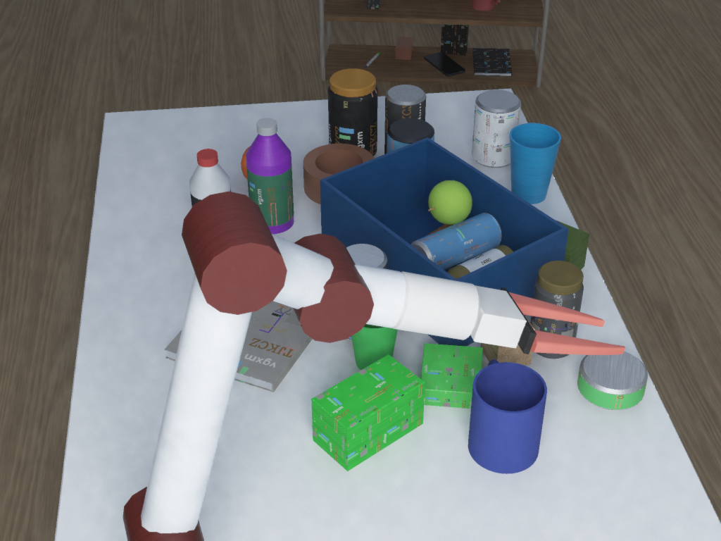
Need the farther of the jar at pixel column 353, row 109 and the can at pixel column 460, row 241 from the camera.
Of the jar at pixel column 353, row 109 and the can at pixel column 460, row 241, the one sitting further away is the jar.
Need the farther of the spot at column 692, row 31 and the spot at column 396, row 102 from the camera.
Of the spot at column 692, row 31 and the spot at column 396, row 102, the one sitting further away is the spot at column 692, row 31.
Need the farther of the spot at column 597, row 75 and the spot at column 598, row 382 from the camera.
Of the spot at column 597, row 75 and the spot at column 598, row 382, the one sitting further away is the spot at column 597, row 75.
Does the gap between the lens and the spot at column 399, row 266 exceed 1 meter? Yes or no?
yes
The spot at column 344, row 177 is how far from the camera, in m?
The distance between the lens and the spot at column 344, row 177 is 1.63 meters.
